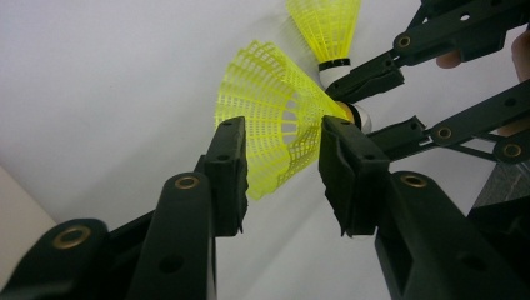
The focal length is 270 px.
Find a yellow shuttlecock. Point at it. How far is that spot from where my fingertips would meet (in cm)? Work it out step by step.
Where the fingertips would meet: pixel (277, 138), depth ≈ 10.8 cm
Yellow shuttlecock: pixel (269, 93), depth ≈ 13.7 cm
Forward = object depth − fingertip depth = 13.7 − 10.8 = 2.9 cm
Right of the fingertips ≈ -0.3 cm
Down from the fingertips ≈ -2.4 cm
Total distance = √(forward² + right² + down²) = √(2.9² + (-0.3)² + (-2.4)²) = 3.8 cm
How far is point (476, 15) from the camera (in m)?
0.111
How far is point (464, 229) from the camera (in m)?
0.058
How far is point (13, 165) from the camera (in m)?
0.174
